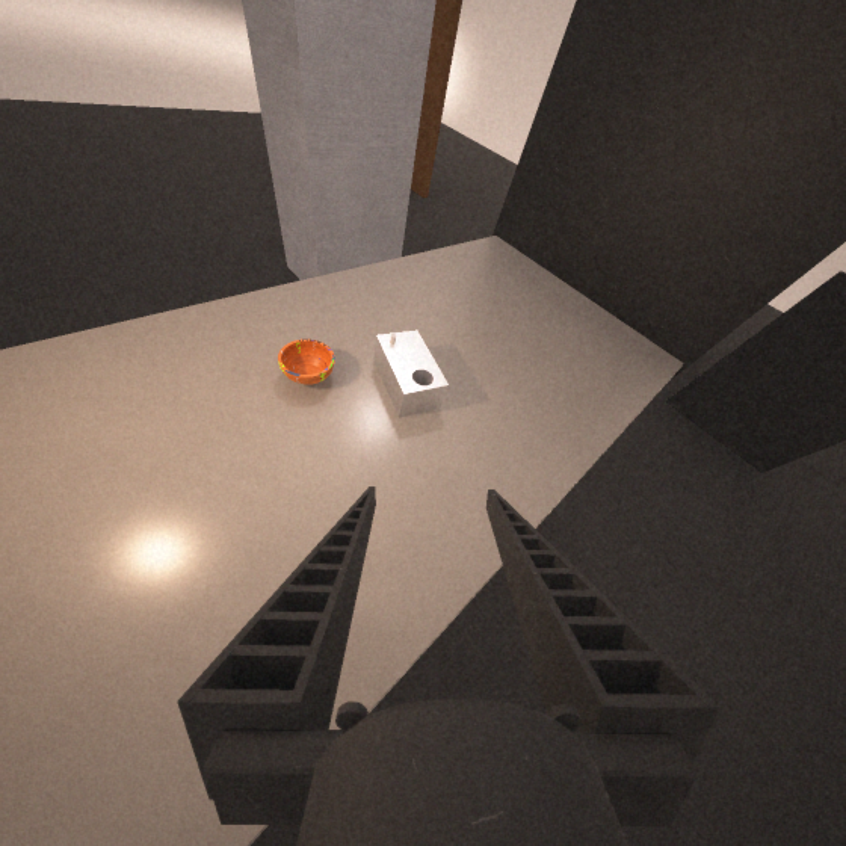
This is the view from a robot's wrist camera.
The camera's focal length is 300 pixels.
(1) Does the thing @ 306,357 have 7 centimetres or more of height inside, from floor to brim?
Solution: Nope
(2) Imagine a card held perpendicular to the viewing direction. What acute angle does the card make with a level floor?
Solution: Roughly 36°
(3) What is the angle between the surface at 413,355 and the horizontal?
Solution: Roughly 0°
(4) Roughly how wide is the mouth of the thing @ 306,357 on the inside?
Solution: Roughly 7 centimetres
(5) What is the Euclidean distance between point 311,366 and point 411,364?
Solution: Roughly 17 centimetres
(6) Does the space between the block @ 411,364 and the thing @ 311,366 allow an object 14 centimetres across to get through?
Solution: Nope
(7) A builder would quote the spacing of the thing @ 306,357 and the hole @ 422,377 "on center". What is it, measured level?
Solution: Roughly 18 centimetres
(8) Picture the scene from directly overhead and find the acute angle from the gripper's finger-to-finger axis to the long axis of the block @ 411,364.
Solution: Roughly 66°
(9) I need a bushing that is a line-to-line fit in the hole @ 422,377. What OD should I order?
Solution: Roughly 3 centimetres
